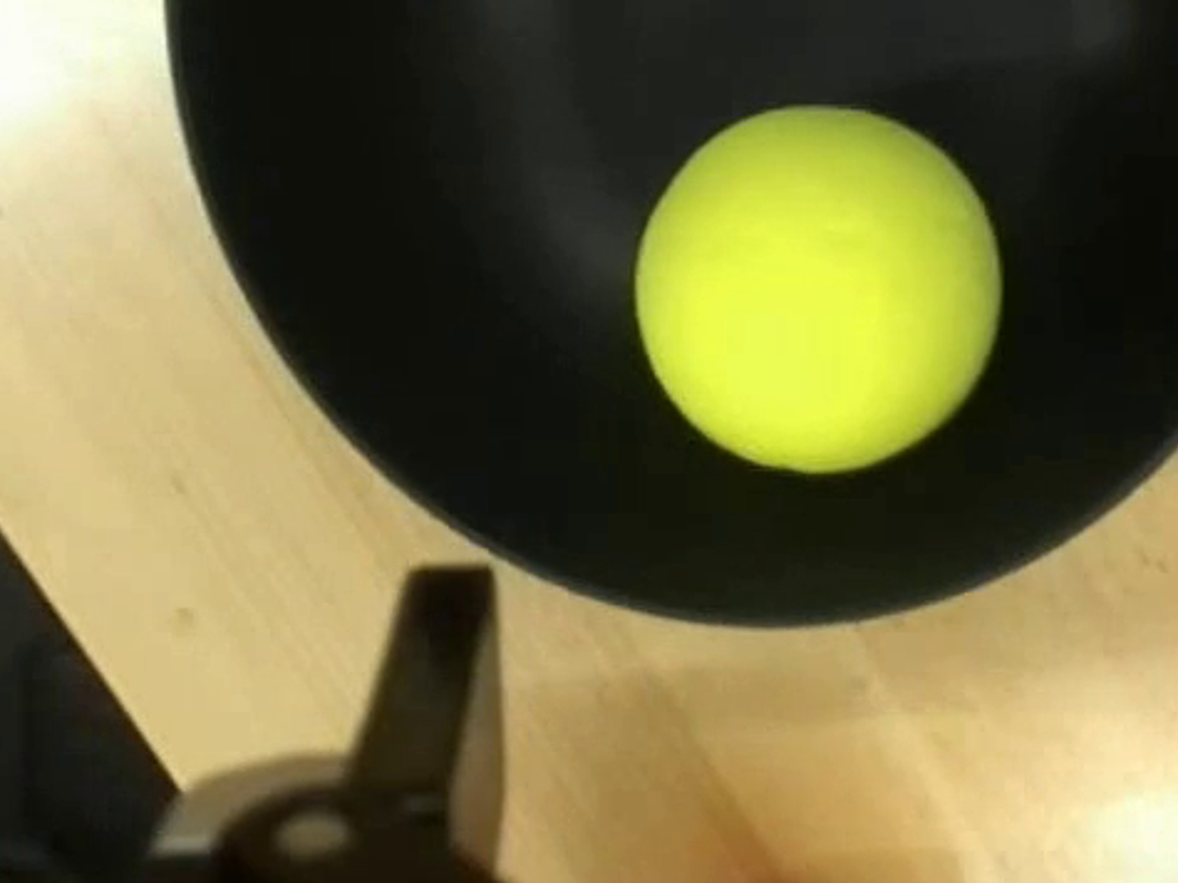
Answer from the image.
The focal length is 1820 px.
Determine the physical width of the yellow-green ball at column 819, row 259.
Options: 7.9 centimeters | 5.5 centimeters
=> 5.5 centimeters
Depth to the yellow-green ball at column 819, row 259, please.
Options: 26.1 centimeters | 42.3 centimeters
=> 26.1 centimeters
